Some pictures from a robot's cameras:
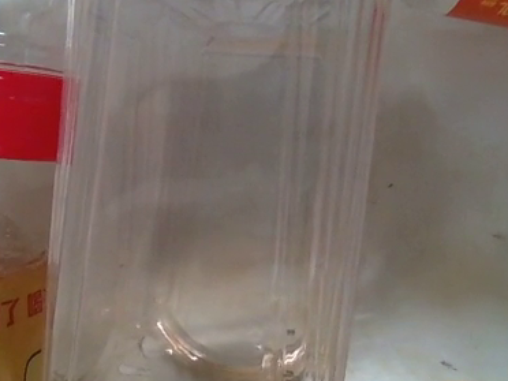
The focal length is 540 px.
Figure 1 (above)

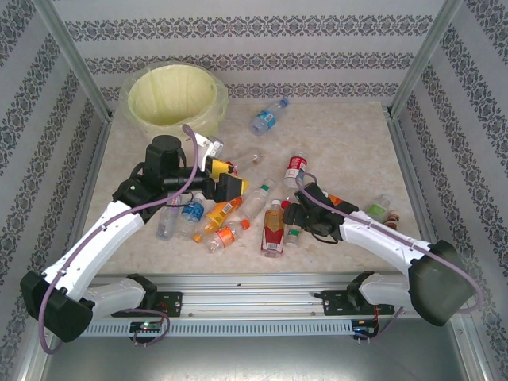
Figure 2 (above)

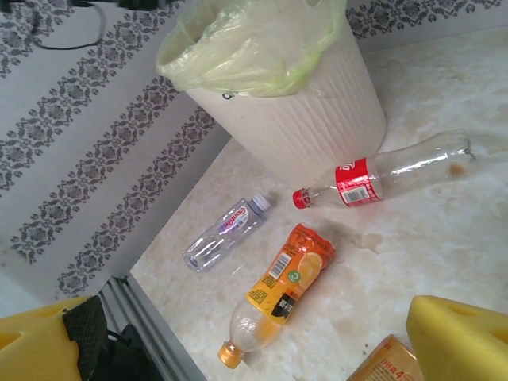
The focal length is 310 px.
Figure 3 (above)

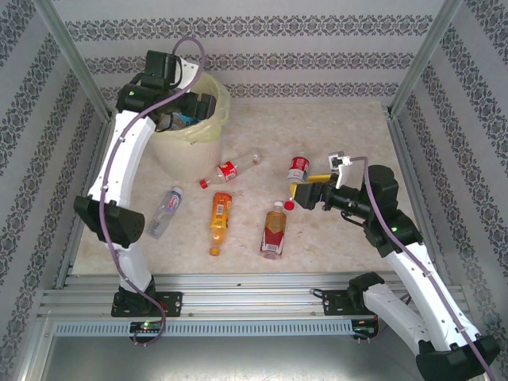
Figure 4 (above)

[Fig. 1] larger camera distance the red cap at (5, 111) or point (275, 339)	point (275, 339)
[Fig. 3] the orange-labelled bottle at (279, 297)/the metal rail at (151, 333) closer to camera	the orange-labelled bottle
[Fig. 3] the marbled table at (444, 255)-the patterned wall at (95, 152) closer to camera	the marbled table
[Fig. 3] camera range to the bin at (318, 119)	42 cm
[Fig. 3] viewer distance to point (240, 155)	77 cm
